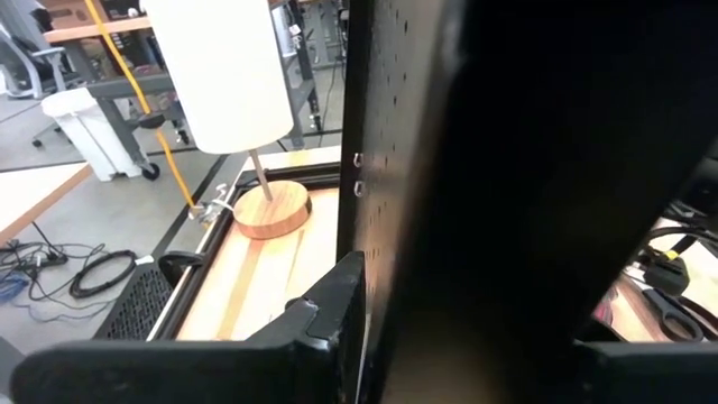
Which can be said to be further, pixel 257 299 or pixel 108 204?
pixel 108 204

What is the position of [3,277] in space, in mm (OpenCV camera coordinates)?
(-2197, 440, 2207)

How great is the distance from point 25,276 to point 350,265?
2960 mm

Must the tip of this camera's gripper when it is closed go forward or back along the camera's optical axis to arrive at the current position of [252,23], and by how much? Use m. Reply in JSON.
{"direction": "forward", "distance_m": 0.379}

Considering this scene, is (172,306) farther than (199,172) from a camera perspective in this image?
No

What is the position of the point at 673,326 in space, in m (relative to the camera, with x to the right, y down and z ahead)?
(0.349, 0.135, 0.403)

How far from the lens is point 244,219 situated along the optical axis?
0.667 meters

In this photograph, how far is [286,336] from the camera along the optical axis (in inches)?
2.28

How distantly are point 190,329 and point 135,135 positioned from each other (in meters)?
3.402

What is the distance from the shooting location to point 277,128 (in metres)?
0.573

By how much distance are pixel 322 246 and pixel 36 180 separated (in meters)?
0.940

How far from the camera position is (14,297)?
2030 millimetres

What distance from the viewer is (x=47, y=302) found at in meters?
1.957

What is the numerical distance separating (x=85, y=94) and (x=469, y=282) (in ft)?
12.048

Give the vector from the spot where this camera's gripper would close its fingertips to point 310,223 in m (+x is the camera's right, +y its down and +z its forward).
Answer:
(-0.107, 0.014, 0.572)

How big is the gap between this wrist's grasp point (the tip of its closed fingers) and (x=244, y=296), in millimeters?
500

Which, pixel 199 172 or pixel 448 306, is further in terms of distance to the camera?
pixel 199 172

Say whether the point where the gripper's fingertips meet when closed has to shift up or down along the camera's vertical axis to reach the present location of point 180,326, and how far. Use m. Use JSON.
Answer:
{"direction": "down", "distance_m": 0.154}

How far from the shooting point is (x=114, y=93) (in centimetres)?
262.9

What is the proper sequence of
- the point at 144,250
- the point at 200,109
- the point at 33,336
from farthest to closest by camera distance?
1. the point at 144,250
2. the point at 33,336
3. the point at 200,109

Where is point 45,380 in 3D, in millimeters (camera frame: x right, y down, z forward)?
(-30, 16, 34)

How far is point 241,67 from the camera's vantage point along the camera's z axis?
503mm

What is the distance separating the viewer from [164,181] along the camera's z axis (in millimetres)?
3001

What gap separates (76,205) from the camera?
2.882 metres

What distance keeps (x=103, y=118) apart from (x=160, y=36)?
303.2 cm

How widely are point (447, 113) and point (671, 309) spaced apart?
1.699ft

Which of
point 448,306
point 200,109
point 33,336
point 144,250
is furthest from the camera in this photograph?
point 144,250
